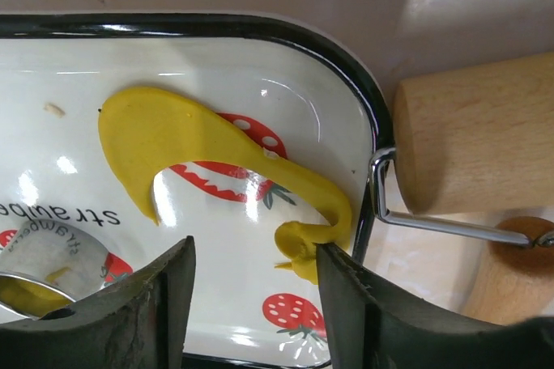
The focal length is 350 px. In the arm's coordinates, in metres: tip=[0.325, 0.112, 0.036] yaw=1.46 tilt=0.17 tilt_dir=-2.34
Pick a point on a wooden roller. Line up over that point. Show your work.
Wooden roller: pixel (505, 129)
Going straight down, the gripper lands at: (263, 209)
Gap right in the image ≈ 0.066 m
Gap up in the image ≈ 0.071 m
Image right, in the arm's axes = (cos(yaw), sin(yaw)) = (cos(1.46), sin(1.46)) = (0.111, 0.994)
Image up, in the arm's axes = (-sin(yaw), cos(yaw)) = (-0.994, 0.111)
Move = gap right · image right + gap up · image up = 0.066 · (0.111, 0.994) + 0.071 · (-0.994, 0.111) = (-0.063, 0.073) m
Target = tip + move = (0.325, 0.112) + (-0.063, 0.073) = (0.262, 0.185) m
Length of the move = √((-0.063)² + 0.073²) = 0.096 m
Lined up before moving (within 0.02 m)? 0.096 ≥ 0.02, so no
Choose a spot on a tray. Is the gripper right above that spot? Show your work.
Tray: pixel (2, 121)
Going straight down, the gripper lands at: (263, 209)
Gap right in the image ≈ -0.111 m
Gap up in the image ≈ 0.039 m
Image right, in the arm's axes = (cos(yaw), sin(yaw)) = (cos(1.46), sin(1.46)) = (0.111, 0.994)
Image up, in the arm's axes = (-sin(yaw), cos(yaw)) = (-0.994, 0.111)
Move = gap right · image right + gap up · image up = -0.111 · (0.111, 0.994) + 0.039 · (-0.994, 0.111) = (-0.051, -0.106) m
Target = tip + move = (0.325, 0.112) + (-0.051, -0.106) = (0.274, 0.006) m
Length of the move = √((-0.051)² + (-0.106)²) = 0.118 m
Lined up (within 0.02 m)? 0.118 ≥ 0.02, so no
